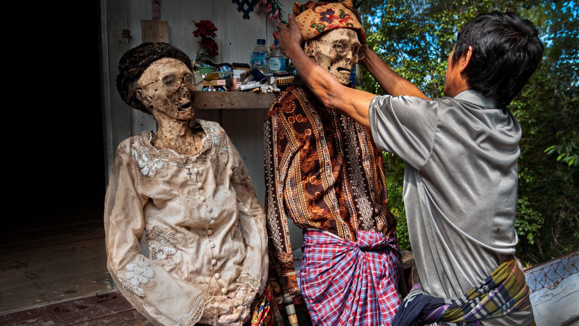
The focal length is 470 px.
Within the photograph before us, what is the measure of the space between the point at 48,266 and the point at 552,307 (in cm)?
400

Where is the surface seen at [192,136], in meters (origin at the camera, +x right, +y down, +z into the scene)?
(-0.44, -0.12, 2.13)

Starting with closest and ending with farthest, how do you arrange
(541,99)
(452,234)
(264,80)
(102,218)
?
(452,234) < (264,80) < (102,218) < (541,99)

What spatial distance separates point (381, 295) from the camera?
7.32 ft

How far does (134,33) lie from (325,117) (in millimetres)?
1158

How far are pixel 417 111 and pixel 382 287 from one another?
944 millimetres

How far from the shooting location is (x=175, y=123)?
80.5 inches

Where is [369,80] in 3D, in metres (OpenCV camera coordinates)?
(1.37, -1.41, 8.02)

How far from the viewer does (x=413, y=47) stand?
774cm

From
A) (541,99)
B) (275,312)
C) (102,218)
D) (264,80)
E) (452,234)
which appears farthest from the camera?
(541,99)

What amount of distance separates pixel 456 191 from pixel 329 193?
750 mm

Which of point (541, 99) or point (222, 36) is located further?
point (541, 99)

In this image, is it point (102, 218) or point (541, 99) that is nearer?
point (102, 218)

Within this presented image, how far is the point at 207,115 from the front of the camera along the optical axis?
297 cm

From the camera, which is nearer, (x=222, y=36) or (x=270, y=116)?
(x=270, y=116)

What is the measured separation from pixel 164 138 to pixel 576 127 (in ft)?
21.0

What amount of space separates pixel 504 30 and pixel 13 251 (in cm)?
383

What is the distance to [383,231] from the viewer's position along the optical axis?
2.44m

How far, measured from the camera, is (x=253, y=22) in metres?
3.10

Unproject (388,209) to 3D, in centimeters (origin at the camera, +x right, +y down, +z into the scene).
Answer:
(55, 26, 261)

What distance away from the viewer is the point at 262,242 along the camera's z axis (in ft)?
7.16

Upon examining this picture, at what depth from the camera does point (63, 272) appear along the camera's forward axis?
3202 mm

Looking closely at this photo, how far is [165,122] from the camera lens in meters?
2.04
